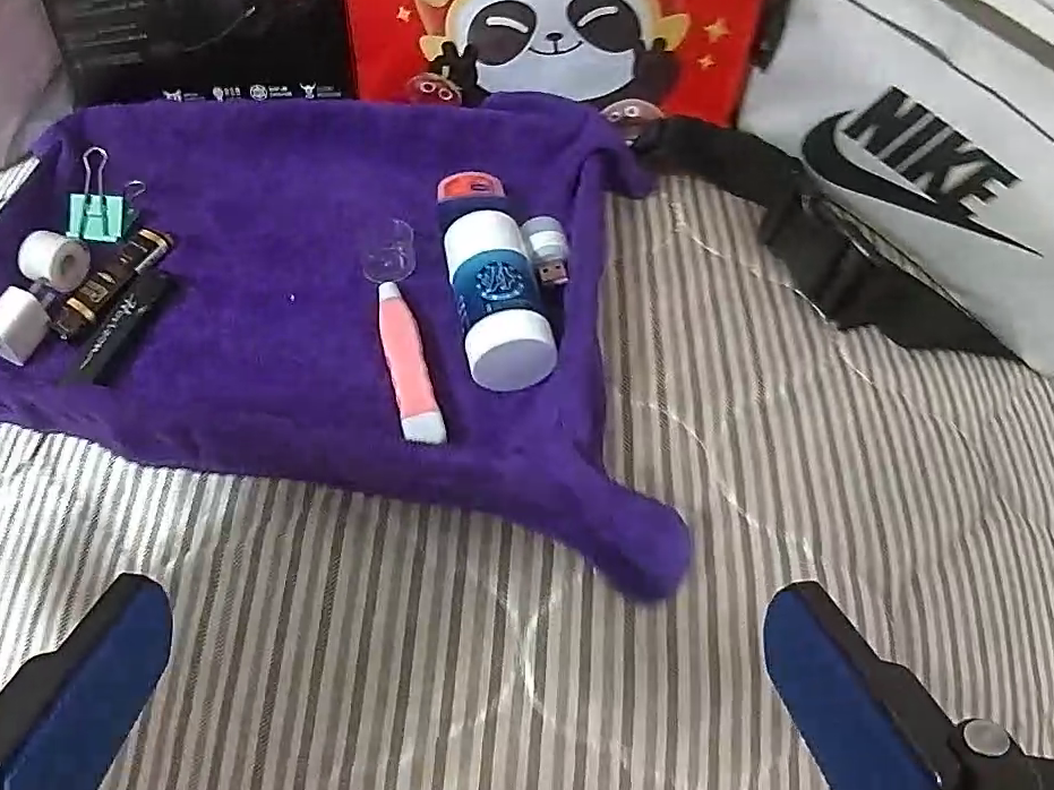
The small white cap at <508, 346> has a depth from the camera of 27.0 centimetres.
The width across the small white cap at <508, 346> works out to 3.4 centimetres.
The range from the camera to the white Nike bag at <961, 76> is 25.2 centimetres.
